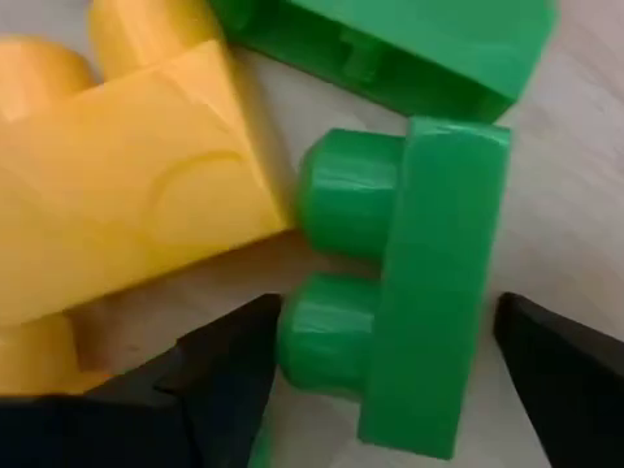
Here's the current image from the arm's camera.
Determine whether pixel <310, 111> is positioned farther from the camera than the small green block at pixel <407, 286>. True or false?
True.
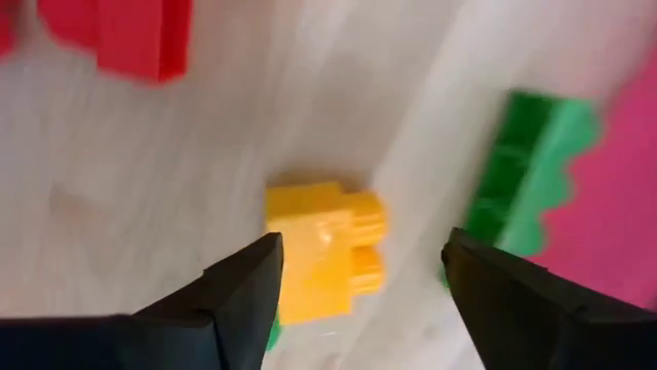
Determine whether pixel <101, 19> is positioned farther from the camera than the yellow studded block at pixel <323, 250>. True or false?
False.
